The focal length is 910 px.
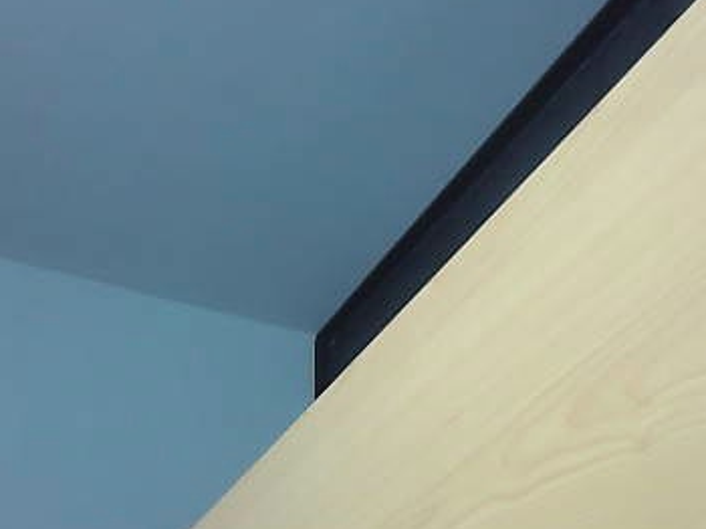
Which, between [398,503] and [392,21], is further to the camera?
[392,21]

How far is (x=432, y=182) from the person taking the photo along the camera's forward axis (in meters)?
2.212

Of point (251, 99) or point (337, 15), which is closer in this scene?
point (337, 15)

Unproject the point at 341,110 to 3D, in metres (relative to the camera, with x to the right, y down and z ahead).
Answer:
(-0.022, -0.327, 1.998)

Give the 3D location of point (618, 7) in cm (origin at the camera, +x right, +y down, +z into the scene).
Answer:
(52.4, -50.6, 182.9)

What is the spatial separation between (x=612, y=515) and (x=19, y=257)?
209.3cm

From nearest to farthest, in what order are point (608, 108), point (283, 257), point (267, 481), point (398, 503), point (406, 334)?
1. point (608, 108)
2. point (398, 503)
3. point (406, 334)
4. point (267, 481)
5. point (283, 257)

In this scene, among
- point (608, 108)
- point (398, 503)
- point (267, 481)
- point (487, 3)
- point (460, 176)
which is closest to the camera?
point (608, 108)

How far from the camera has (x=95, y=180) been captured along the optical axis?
7.015ft

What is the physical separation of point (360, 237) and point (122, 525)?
2.962 ft

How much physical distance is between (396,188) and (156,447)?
0.869m

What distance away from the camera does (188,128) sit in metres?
2.019

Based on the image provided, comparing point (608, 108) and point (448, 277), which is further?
point (448, 277)

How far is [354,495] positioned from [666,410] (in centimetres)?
36.3

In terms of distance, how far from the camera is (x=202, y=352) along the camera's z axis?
98.93 inches

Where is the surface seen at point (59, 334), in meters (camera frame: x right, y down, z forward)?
(-0.720, 0.175, 2.327)

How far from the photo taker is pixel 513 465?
0.560m

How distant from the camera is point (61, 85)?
1910 millimetres

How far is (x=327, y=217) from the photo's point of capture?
2.291m

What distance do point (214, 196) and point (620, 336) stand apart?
1.774m

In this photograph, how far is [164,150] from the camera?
2.071 m

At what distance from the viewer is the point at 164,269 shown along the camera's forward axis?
2.409 m

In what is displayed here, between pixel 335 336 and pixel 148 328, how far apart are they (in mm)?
543
